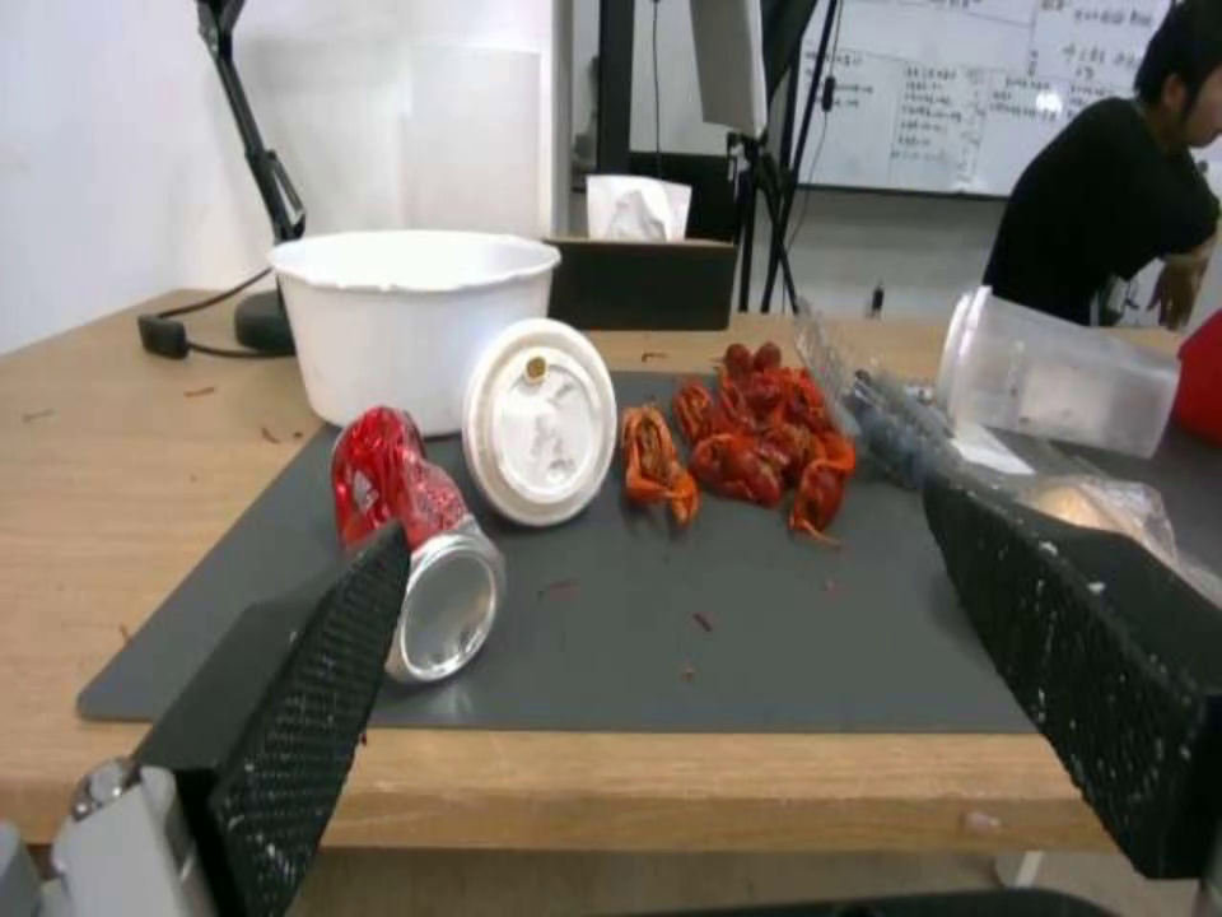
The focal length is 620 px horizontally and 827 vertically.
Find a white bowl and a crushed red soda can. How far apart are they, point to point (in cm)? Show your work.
White bowl: pixel (396, 313), depth ≈ 41.3 cm
Crushed red soda can: pixel (383, 475), depth ≈ 31.4 cm
Gap in the image plane ≈ 8.4 cm
Depth gap = 41.3 - 31.4 = 9.9 cm
Total distance = √(gap in the image plane² + depth gap²) = √(8.4² + 9.9²) = 13.0 cm
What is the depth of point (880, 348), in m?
0.74
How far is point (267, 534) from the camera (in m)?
0.36
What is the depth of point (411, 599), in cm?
23.9
